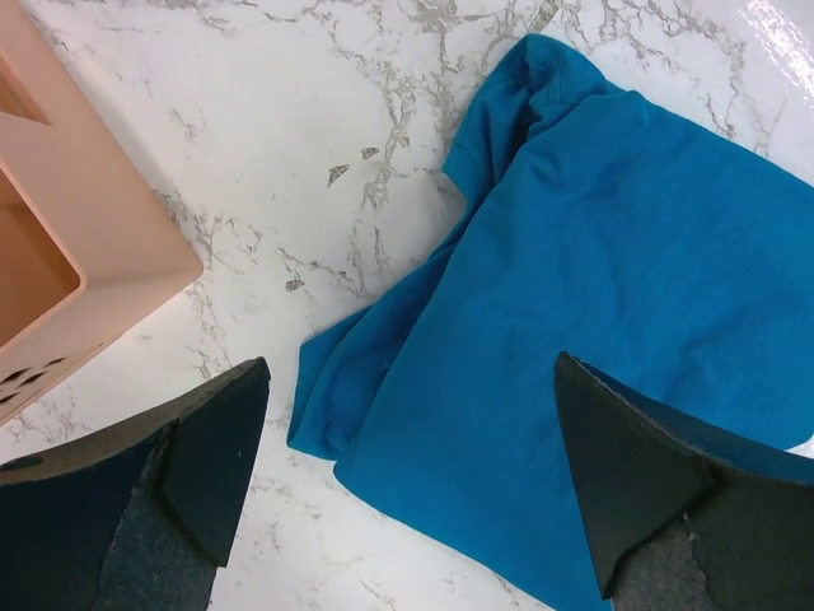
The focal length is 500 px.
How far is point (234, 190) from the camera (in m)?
0.263
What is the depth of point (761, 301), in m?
0.214
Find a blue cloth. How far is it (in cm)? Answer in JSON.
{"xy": [626, 241], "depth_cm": 22.4}
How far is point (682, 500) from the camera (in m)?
0.078
